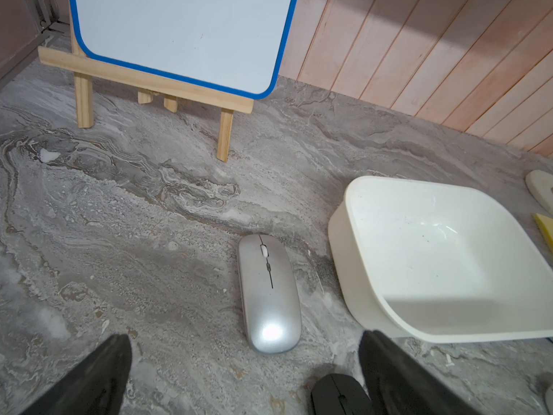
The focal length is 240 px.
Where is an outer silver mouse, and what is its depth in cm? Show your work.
Position in the image: (267, 278)
Edge pixels: (242, 296), (296, 289)
Apparent span = sqrt((296 - 242)^2 + (296 - 289)^2) = 54 px
Actual span: about 5.3 cm
Distance from the camera = focal length * actual span / apparent span = 240 * 5.3 / 54 = 23.6 cm
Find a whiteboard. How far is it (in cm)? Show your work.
Position in the image: (204, 32)
Edge pixels: (77, 39), (285, 39)
Apparent span = 285 - 77 = 208 px
Actual span: about 21.3 cm
Distance from the camera = focal length * actual span / apparent span = 240 * 21.3 / 208 = 24.6 cm
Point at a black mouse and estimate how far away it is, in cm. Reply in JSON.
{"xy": [339, 395], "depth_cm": 20.2}
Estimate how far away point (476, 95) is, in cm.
49.7
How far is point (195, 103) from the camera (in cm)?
38.2
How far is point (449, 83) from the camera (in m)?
0.484
